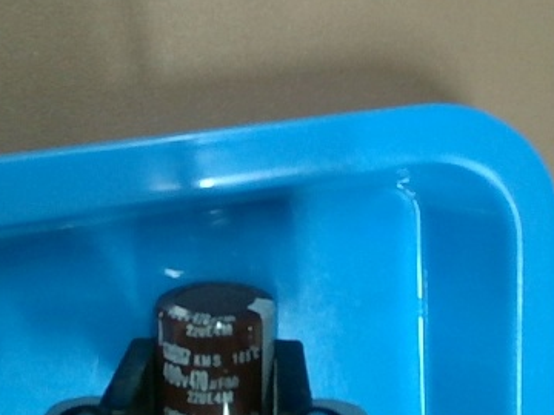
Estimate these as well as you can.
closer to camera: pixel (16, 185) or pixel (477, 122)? Pixel (16, 185).
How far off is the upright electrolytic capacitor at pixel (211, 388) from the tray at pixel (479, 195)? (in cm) 8.0 cm.
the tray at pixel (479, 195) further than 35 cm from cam No.
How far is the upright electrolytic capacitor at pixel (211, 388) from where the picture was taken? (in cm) 13.6 cm.
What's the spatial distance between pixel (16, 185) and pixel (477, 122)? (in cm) 10.2 cm.
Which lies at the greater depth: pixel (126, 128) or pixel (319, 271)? Pixel (319, 271).
